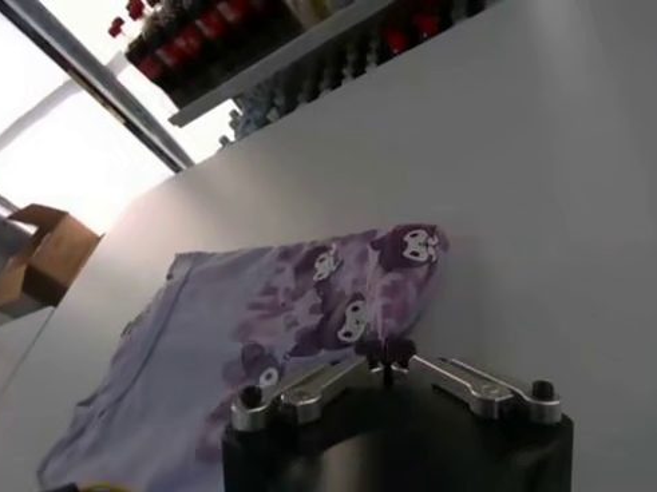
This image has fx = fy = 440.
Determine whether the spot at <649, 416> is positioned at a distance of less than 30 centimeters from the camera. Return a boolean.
True
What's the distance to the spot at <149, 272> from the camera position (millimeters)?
513 millimeters.
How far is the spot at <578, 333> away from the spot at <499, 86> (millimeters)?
222 millimeters.
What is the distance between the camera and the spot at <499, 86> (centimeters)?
33.9 centimeters.
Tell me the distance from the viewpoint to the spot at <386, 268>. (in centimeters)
26.6 centimeters.
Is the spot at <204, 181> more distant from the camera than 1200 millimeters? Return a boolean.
False
